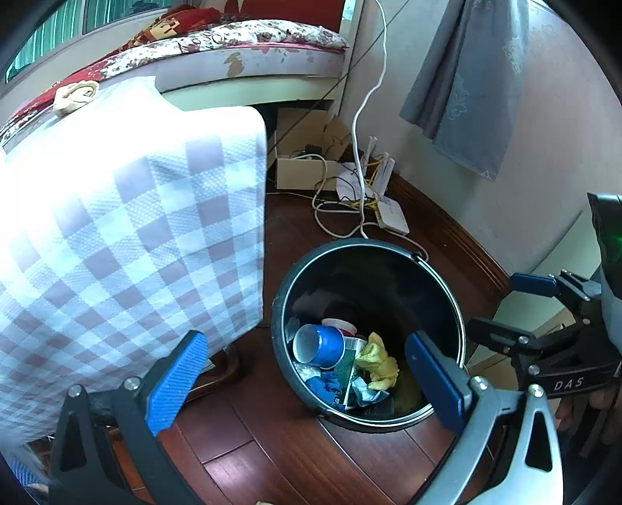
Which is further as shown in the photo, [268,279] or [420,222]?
[420,222]

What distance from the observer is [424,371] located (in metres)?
0.085

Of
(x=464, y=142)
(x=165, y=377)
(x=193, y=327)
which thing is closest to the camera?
(x=165, y=377)

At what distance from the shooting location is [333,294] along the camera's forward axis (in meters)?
0.391

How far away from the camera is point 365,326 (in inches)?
17.28

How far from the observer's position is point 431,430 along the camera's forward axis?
0.359m

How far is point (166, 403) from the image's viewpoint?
0.223ft

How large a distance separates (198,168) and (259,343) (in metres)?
0.422

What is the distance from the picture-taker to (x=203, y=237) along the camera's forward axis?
0.362 feet

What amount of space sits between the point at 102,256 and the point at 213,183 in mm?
60

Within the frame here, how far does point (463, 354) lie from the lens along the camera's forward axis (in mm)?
221

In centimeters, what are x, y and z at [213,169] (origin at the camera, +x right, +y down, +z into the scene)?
(-3.7, -3.9, 8.7)

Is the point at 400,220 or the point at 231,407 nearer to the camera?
the point at 231,407

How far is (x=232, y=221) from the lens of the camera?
0.114 m

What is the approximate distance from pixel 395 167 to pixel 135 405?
36.41 inches

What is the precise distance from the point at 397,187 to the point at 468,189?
0.276 meters

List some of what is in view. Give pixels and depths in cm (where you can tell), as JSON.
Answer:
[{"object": "blue paper cup", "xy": [323, 346], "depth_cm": 36.2}, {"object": "yellow crumpled cloth", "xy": [379, 367], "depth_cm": 35.0}, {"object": "black round trash bin", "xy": [444, 290], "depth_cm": 27.8}, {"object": "checked tablecloth", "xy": [117, 241], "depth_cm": 7.7}, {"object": "crumpled blue cloth", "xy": [329, 389], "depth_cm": 32.5}, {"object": "bed", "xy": [241, 51]}]

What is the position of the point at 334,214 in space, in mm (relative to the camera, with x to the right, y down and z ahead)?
(92, -155, 705)
